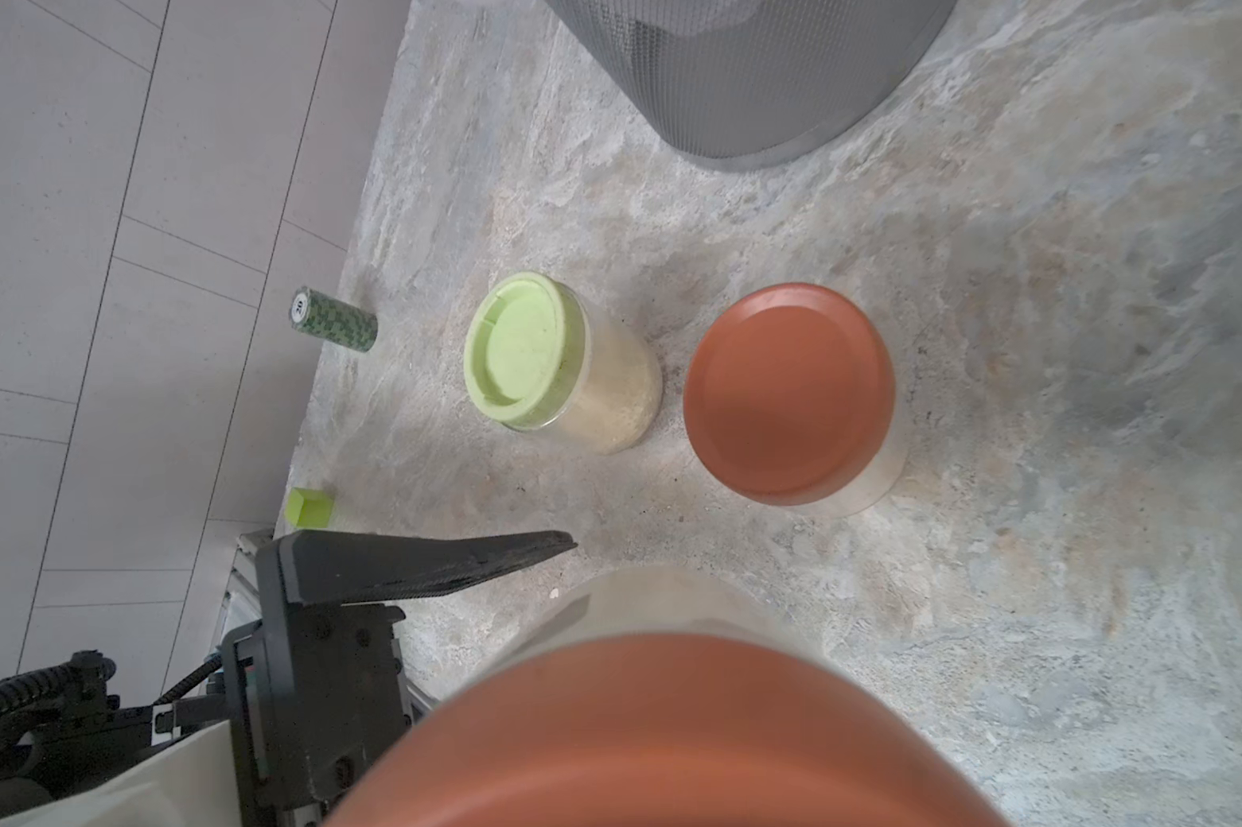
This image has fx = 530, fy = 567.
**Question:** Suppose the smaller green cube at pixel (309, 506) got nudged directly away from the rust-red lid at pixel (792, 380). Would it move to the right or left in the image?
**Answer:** left

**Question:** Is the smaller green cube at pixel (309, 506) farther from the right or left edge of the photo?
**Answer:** right

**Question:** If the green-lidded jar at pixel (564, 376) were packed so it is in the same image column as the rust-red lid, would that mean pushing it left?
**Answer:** no

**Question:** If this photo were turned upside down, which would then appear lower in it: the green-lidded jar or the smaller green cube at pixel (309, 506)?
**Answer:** the green-lidded jar

